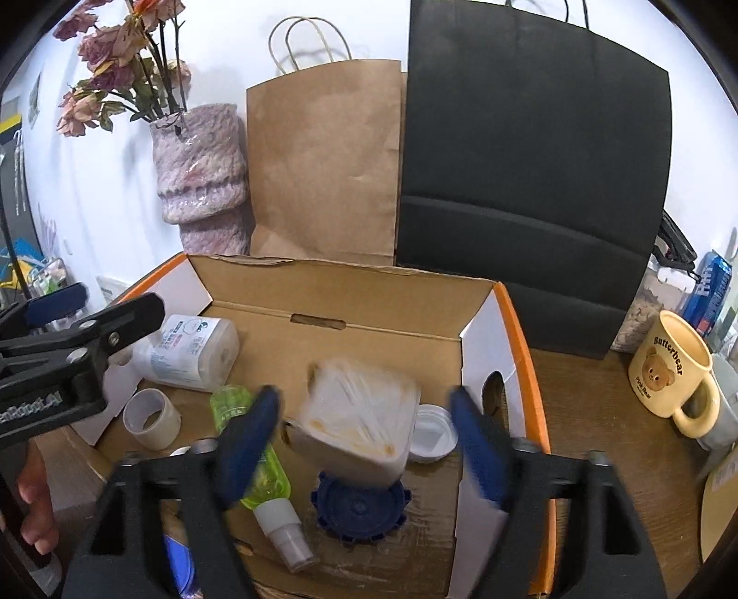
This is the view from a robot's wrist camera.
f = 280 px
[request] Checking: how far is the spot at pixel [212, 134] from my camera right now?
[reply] 24.9 centimetres
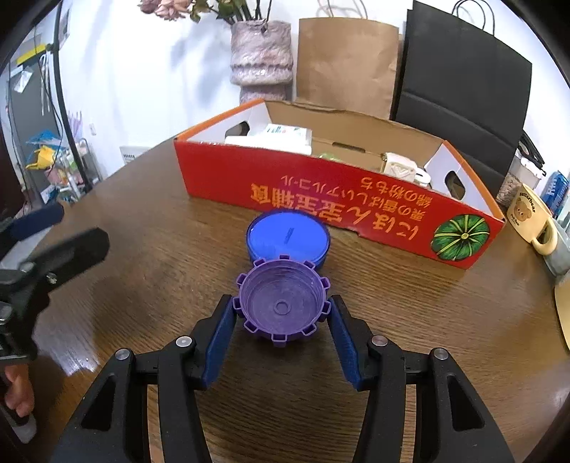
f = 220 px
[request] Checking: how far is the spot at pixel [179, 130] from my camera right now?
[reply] 63.8 centimetres
